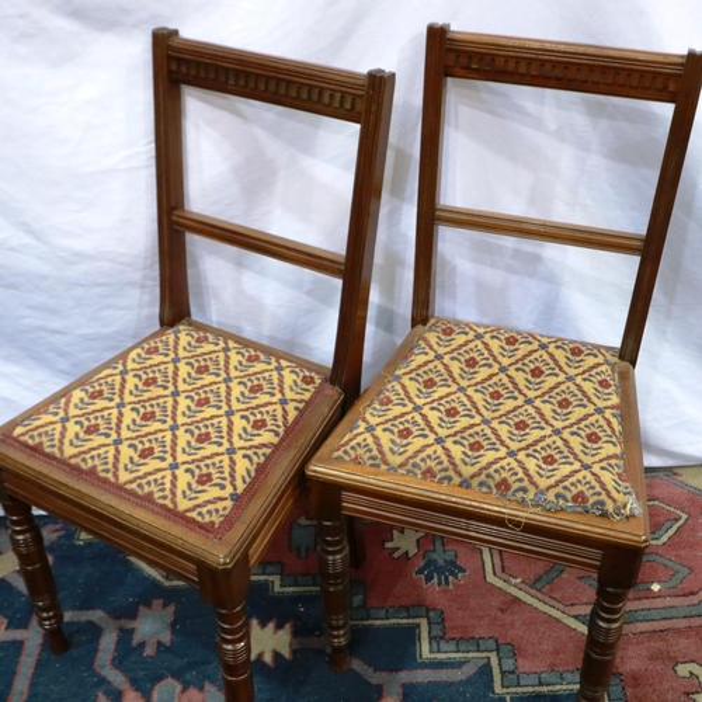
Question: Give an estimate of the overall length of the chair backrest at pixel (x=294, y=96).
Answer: Around 1.9 ft long.

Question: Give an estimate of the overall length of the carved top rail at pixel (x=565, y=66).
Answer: Around 1.1 ft long.

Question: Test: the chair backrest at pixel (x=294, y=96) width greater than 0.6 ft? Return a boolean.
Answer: true

